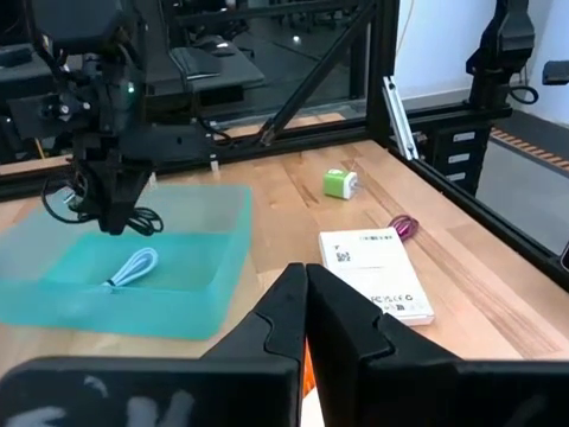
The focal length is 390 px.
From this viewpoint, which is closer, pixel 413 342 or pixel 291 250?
pixel 413 342

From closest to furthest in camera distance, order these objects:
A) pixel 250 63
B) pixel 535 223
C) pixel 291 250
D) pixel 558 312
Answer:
pixel 558 312 → pixel 291 250 → pixel 250 63 → pixel 535 223

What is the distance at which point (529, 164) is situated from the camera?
7.967 ft

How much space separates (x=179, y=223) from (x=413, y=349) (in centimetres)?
45.8

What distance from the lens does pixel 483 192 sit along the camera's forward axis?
215.7 cm

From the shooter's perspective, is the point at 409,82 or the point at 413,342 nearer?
the point at 413,342

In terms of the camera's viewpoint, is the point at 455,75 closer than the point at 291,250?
No

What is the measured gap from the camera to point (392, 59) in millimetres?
662

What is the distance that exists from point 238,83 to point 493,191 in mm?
1765

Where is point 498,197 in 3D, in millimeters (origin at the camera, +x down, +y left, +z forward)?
(-86, -1154, 2112)

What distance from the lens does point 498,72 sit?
2.426 ft

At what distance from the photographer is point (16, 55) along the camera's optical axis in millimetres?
889

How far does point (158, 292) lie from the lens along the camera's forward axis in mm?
313

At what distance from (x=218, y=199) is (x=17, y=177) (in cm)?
43.0

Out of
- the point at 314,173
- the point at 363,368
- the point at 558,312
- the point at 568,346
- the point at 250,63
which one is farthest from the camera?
the point at 250,63

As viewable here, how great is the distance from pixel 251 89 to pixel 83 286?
2.549 ft

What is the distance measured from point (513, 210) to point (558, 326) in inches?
74.49

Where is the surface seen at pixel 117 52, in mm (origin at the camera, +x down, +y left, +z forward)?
(-124, 128, 289)

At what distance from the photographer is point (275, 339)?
6.4 centimetres

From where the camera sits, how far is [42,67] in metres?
0.870

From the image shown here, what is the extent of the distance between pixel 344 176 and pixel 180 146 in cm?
27.6

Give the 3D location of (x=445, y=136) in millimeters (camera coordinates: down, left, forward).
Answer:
(-148, -311, 757)

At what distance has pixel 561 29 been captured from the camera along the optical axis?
2.873m
